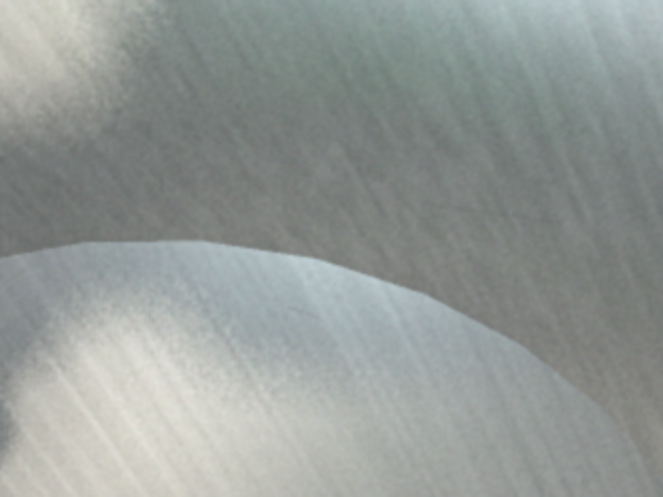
Q1. How far does pixel (x=598, y=113) lie from the point of view of this shot?
[a] 176 mm
[b] 87 mm
[c] 44 mm
[d] 353 mm
A1. b

Q2. How far does the plate at (x=392, y=323) lie from the point of view of this shot?
[a] 58 mm
[b] 103 mm
A2. b

Q3. How far does pixel (x=88, y=385) lie from the point of view of this shot?
[a] 109 mm
[b] 206 mm
[c] 30 mm
[d] 57 mm
A3. a

